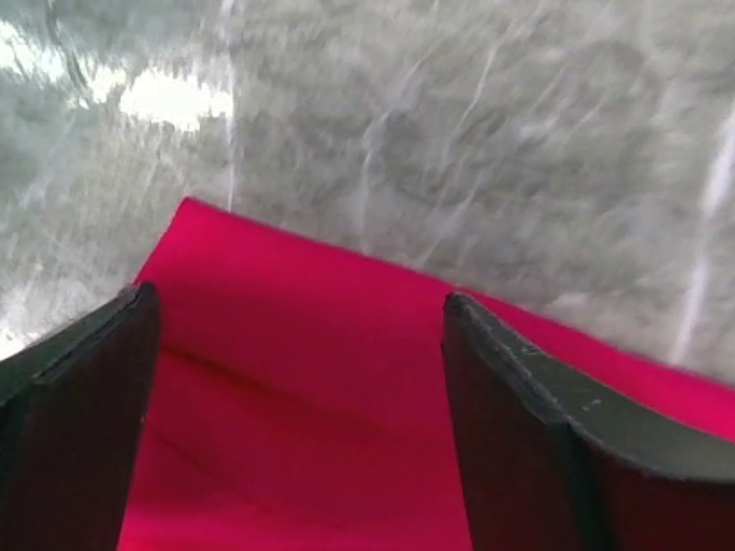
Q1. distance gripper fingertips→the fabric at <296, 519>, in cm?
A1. 6.2 cm

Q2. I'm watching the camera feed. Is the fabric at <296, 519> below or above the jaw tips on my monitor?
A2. below

